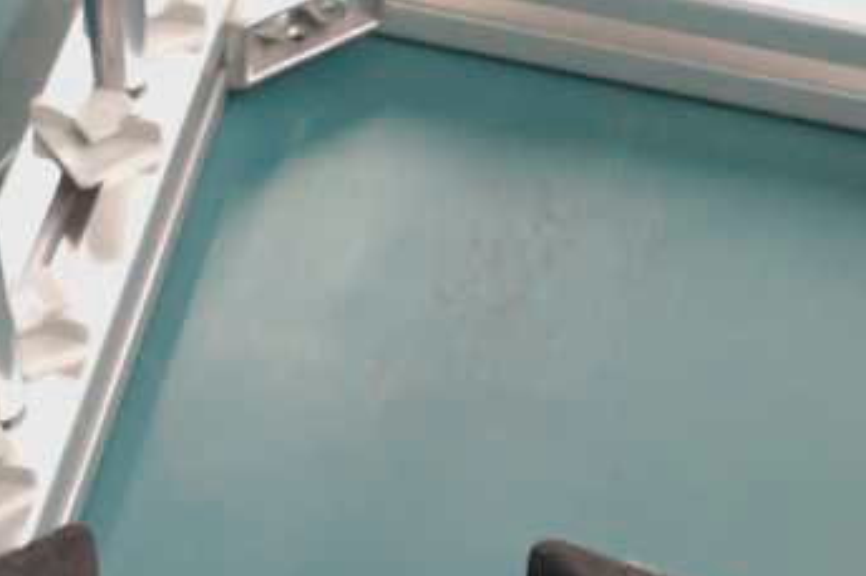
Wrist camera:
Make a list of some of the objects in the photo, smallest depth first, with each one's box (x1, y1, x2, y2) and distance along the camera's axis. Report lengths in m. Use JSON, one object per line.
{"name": "white plastic clip", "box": [15, 269, 91, 382], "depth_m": 0.288}
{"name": "white plastic clip", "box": [30, 88, 164, 189], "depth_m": 0.311}

